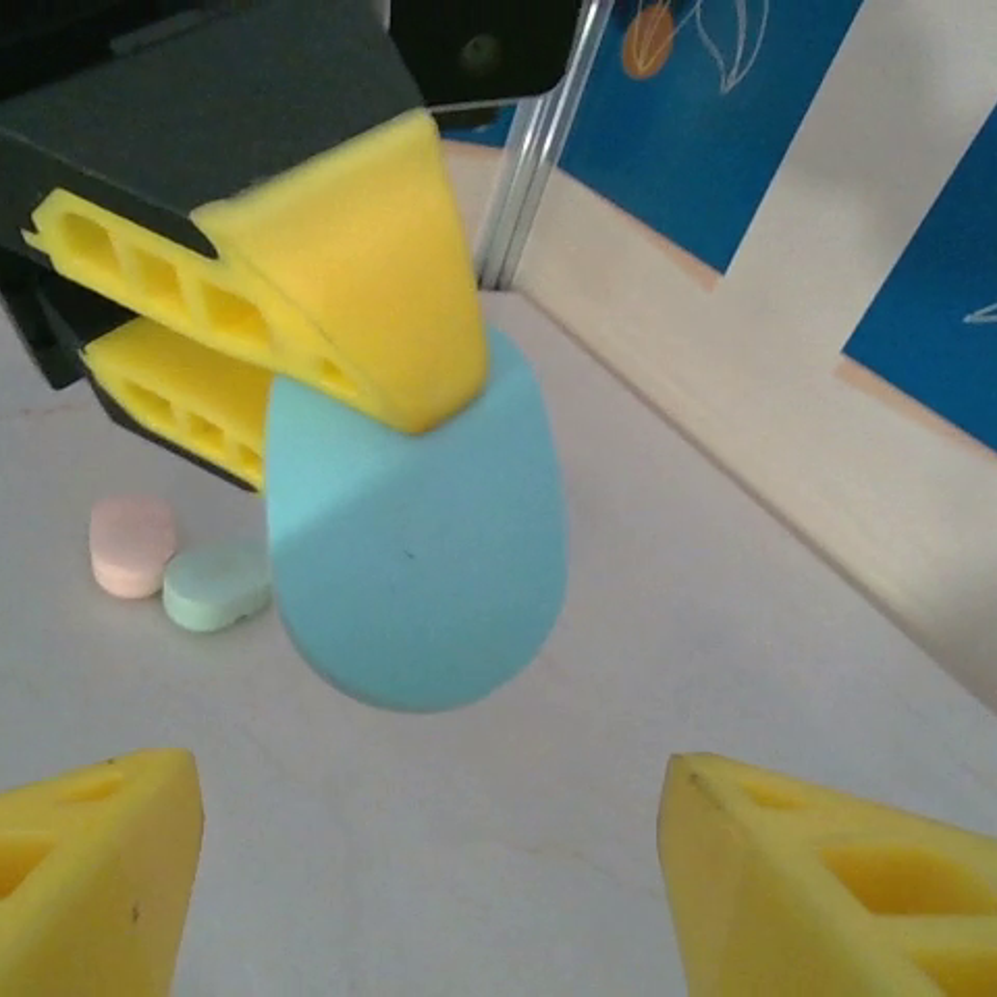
Relative to the pink bud near (131, 545), is steering to the left a move toward or away from it?
toward
Which half of the photo would a careless crop have to discard to lose the mint bud near (219, 586), left or right?
left
Moving sideways at a steady speed, the pink bud near (131, 545) would exit the picture quickest by heading which way, right or left?
left
